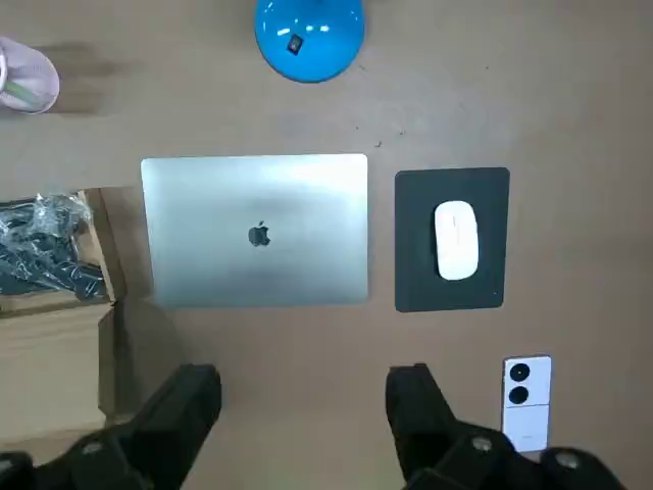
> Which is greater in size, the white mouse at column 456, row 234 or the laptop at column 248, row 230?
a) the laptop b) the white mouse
a
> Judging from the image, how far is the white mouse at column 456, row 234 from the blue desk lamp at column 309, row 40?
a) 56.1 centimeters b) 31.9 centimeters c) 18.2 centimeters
b
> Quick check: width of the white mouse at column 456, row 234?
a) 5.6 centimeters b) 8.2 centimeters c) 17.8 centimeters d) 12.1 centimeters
a
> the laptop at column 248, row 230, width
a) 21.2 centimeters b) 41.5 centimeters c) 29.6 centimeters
a
